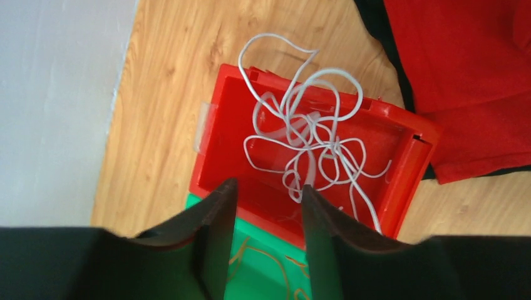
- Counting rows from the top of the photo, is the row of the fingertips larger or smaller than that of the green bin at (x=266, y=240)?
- smaller
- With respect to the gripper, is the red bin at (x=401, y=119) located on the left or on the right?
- right
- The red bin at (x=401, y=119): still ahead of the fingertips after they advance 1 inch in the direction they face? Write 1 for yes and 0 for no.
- 1
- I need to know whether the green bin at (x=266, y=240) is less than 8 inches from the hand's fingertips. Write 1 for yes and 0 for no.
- 1
